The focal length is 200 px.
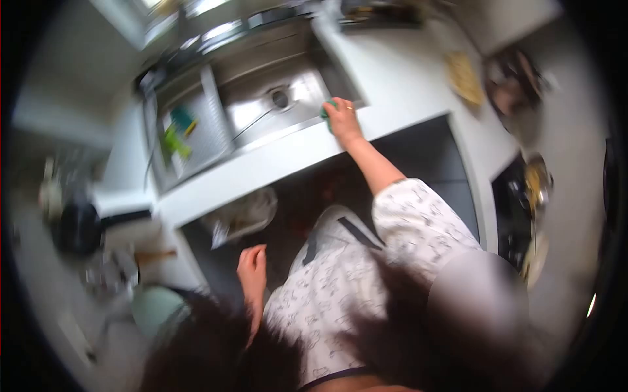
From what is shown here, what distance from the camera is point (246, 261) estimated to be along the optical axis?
429 mm

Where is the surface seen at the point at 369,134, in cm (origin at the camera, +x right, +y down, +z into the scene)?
(16.6, -14.5, 55.3)

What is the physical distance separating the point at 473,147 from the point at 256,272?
820 millimetres

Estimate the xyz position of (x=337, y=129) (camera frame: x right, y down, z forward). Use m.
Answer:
(0.063, -0.133, 0.477)

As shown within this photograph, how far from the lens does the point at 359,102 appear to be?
1.786ft

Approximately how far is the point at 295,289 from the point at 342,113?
0.406 metres

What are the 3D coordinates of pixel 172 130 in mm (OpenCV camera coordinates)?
(-486, -187, 564)

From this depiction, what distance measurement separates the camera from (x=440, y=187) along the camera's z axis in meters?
0.932

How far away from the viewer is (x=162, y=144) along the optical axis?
0.553 metres

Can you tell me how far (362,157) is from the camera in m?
0.422

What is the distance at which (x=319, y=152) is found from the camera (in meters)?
0.521

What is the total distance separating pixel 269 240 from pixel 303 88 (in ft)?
2.965

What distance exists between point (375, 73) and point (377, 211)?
1.439 feet

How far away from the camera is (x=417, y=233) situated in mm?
217

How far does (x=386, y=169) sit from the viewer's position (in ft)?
1.249

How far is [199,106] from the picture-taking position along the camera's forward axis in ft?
1.914

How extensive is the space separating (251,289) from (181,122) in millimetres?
581
